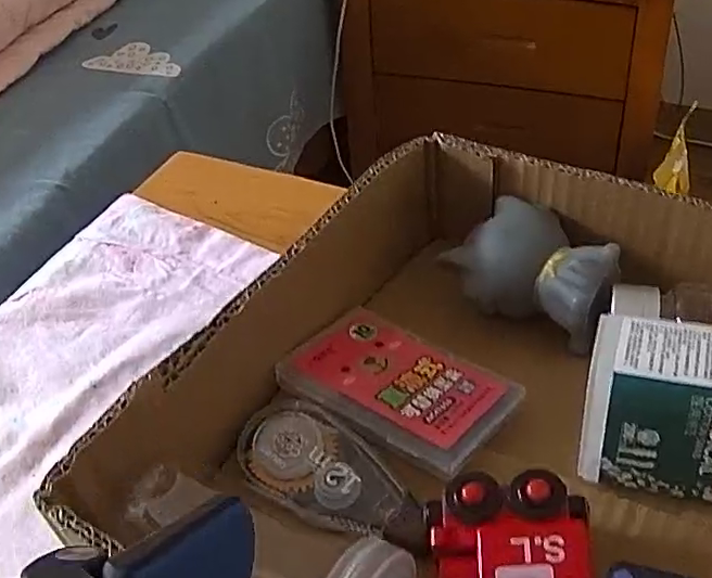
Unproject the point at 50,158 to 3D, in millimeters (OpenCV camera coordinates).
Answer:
(-294, -123, 726)

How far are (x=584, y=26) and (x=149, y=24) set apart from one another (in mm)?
566

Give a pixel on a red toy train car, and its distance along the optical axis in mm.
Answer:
(518, 560), 237 mm

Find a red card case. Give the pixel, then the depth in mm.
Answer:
[404, 392], 314 mm

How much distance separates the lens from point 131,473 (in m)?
0.268

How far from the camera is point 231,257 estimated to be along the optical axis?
0.437 meters

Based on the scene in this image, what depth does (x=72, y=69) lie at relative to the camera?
867 millimetres

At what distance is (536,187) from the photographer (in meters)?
0.363

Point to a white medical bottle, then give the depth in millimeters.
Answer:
[708, 413], 242 millimeters

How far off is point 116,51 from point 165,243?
531 mm

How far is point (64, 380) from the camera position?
0.382 m

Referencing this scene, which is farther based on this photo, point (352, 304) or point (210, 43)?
point (210, 43)

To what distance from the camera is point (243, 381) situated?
31.4 cm

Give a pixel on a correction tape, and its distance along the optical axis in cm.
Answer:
[317, 462], 29.4 cm

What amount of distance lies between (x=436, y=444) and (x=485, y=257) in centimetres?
9.0

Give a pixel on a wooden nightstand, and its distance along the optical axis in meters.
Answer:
[512, 34], 1.061 meters

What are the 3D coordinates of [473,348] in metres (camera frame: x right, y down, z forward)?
(0.051, 0.026, 0.352)

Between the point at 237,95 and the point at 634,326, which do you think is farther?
the point at 237,95

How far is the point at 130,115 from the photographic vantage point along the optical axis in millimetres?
779

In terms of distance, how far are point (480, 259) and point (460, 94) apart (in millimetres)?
865

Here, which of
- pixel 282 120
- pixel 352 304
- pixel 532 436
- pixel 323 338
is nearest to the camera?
pixel 532 436

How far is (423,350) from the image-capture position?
33.6 centimetres
